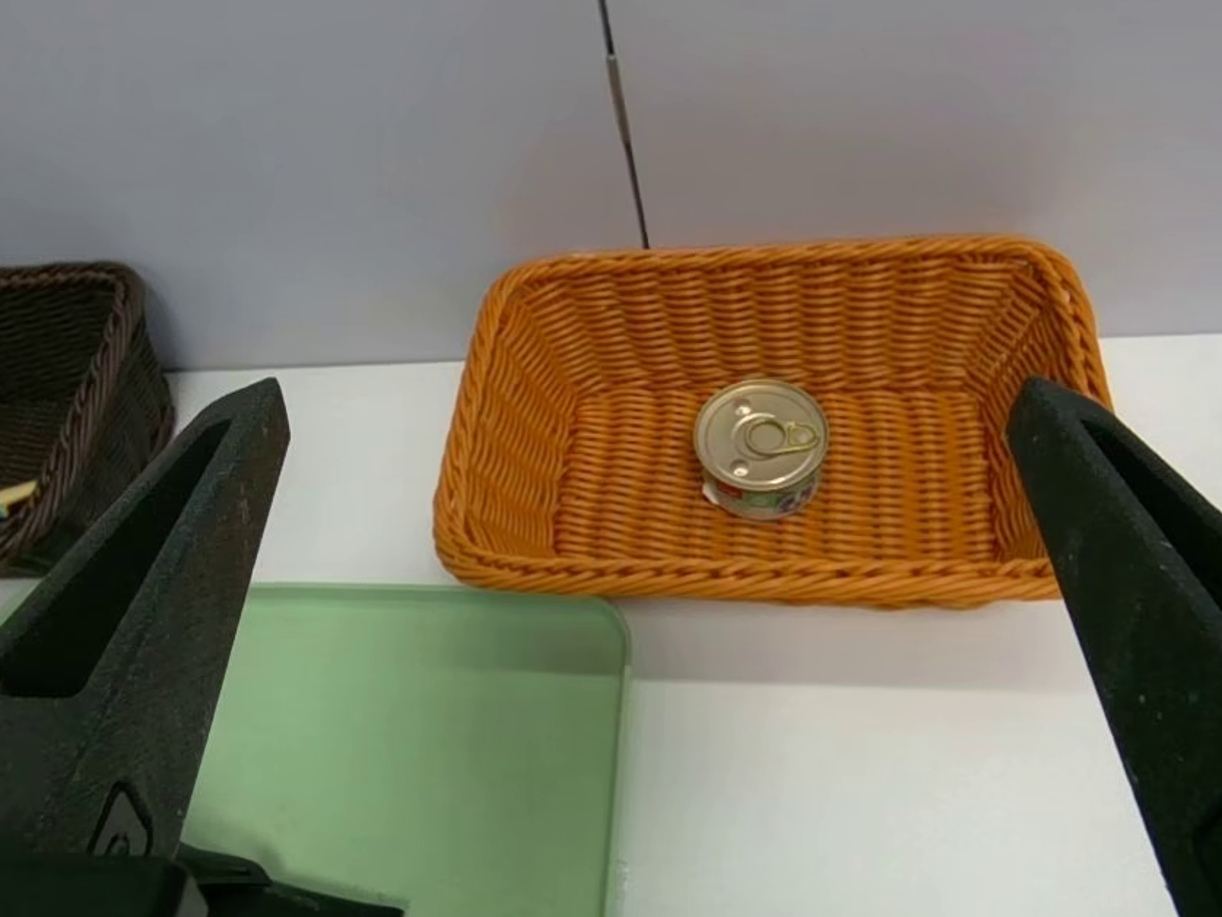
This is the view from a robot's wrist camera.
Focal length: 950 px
Confirm or deny: the tin can @ (759,419) is wider than 3 centimeters.
Yep
What distance separates the tin can @ (759,419) from the orange basket @ (908,324)? Give it in centimeters. Digits only.
9.7
